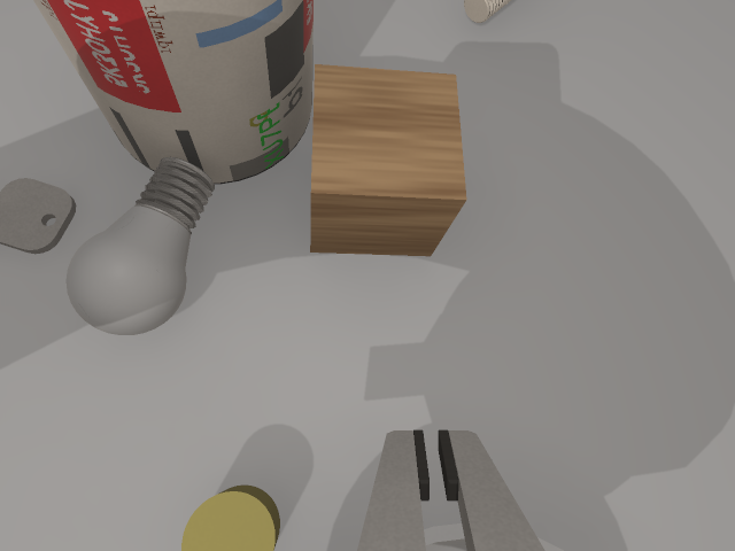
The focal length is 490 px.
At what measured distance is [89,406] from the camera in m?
0.134

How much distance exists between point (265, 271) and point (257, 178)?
0.107 feet

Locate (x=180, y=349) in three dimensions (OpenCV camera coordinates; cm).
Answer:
(-5.3, 2.1, 14.2)

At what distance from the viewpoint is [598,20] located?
0.204 meters

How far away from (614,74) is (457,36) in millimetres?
64

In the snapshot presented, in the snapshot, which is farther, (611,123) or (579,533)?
(611,123)

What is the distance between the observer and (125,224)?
12.7 centimetres

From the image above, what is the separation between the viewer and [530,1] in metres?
0.203

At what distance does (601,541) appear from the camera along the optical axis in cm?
13.7

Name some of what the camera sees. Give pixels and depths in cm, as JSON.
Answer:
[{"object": "bulb", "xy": [141, 255], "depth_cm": 12.2}, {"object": "cube", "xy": [384, 161], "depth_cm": 12.5}, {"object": "cap", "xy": [233, 522], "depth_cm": 11.0}]

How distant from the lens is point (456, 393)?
5.77 inches

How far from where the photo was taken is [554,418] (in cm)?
14.7

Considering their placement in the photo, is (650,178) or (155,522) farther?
(650,178)

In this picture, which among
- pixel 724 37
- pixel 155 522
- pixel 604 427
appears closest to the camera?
pixel 155 522

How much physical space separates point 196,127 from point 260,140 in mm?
20

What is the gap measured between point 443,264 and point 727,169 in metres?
0.119

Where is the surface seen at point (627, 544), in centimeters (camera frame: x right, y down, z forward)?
(7.2, 7.5, 13.8)

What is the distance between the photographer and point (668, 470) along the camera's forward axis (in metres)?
0.146
